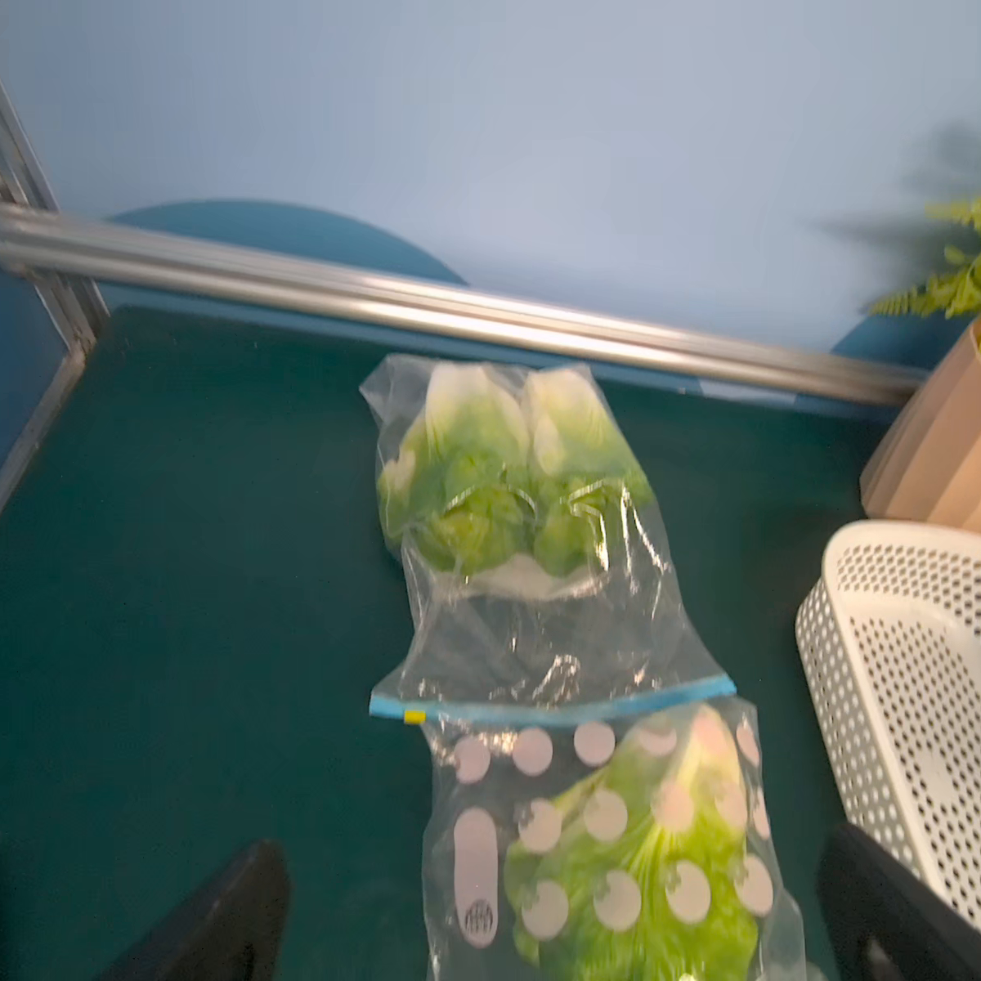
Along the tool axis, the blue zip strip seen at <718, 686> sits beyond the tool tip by 25.1 cm.
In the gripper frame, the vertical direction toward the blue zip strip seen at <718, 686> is down.
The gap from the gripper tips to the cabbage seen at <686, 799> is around 25.9 cm.
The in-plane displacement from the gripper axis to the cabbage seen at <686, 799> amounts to 8.2 cm to the right and 18.7 cm down.
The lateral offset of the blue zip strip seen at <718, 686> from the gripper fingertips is 12.6 cm to the right.
